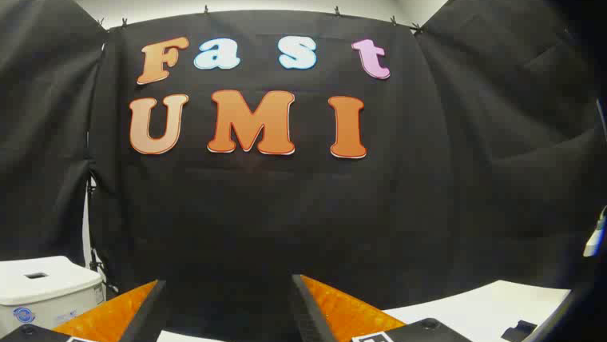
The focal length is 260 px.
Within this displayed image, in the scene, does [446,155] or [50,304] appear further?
[446,155]

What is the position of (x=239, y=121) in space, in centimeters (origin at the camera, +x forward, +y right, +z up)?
(115.6, -28.7, 26.1)

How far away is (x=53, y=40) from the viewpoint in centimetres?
73.3

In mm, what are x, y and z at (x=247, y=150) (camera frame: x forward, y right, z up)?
(1150, -245, 105)

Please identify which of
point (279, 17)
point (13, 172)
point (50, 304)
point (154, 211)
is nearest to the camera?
point (50, 304)

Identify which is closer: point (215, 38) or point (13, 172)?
point (13, 172)

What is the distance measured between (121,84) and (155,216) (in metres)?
0.940

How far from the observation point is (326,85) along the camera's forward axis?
1.224m

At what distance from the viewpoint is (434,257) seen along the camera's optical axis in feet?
3.782

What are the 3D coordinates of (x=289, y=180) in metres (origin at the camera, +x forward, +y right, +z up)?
(1.147, -0.060, -0.050)

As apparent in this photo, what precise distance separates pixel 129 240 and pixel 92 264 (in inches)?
14.28

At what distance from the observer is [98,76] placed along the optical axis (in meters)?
1.170

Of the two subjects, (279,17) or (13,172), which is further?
(279,17)

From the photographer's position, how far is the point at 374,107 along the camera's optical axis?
122.6 cm

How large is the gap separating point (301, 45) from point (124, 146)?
3.767 feet

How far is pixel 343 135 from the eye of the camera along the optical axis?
1185 millimetres

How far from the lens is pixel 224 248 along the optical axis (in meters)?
1.105

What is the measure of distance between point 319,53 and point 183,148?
901 millimetres

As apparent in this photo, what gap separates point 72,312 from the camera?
1.091 feet

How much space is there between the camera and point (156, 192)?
1118 millimetres

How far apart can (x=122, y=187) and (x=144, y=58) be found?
90.2cm

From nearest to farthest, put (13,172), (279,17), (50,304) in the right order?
(50,304) → (13,172) → (279,17)

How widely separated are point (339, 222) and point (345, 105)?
0.615 meters
